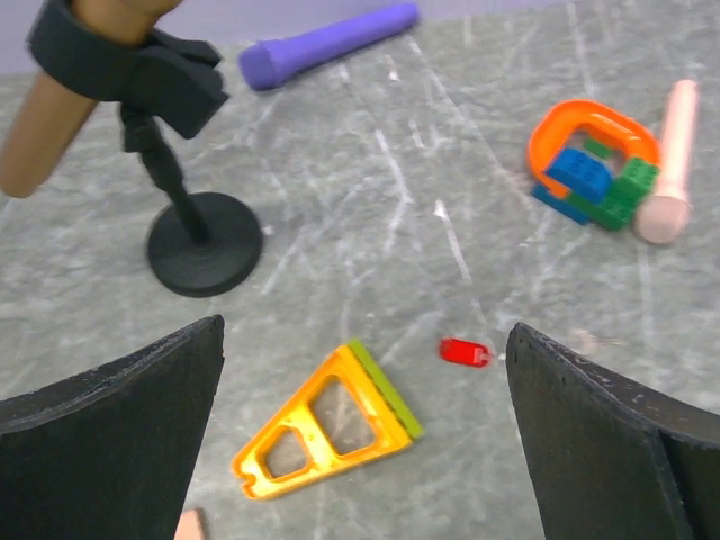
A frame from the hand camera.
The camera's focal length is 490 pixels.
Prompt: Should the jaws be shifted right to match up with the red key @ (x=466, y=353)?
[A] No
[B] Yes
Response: B

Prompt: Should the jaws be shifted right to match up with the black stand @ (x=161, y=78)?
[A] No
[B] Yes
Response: A

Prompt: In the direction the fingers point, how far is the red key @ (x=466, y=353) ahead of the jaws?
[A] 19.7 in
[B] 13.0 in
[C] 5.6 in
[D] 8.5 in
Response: C

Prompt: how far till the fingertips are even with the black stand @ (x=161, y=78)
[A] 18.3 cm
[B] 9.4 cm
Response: A

